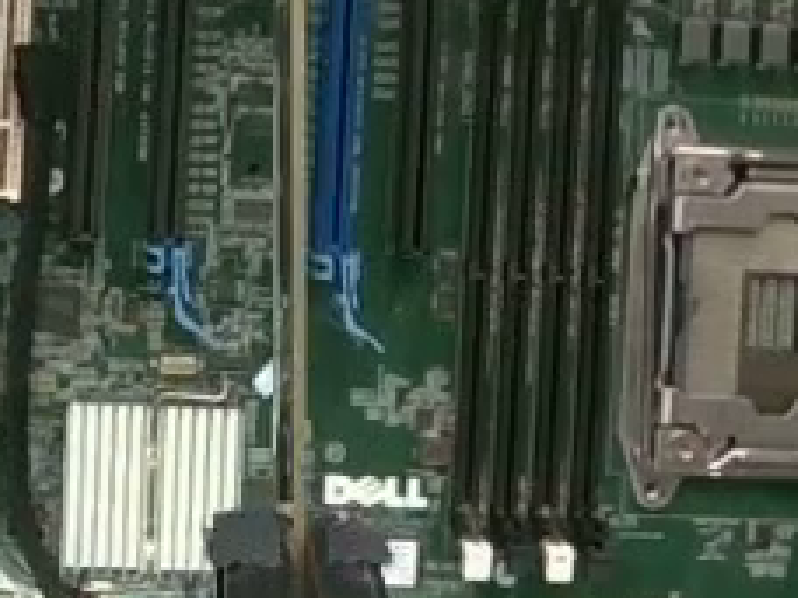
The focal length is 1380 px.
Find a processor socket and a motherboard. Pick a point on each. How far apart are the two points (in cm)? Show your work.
Processor socket: pixel (771, 260), depth ≈ 35.3 cm
Motherboard: pixel (687, 365), depth ≈ 35.2 cm
Offset across the image ≈ 3.5 cm
Depth offset = 35.3 - 35.2 = 0.1 cm
Straight-line distance = √(offset across the image² + depth offset²) = √(3.5² + 0.1²) = 3.5 cm
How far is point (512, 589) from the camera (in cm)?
35.2
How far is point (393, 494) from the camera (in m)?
0.350
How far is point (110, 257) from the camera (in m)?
0.348
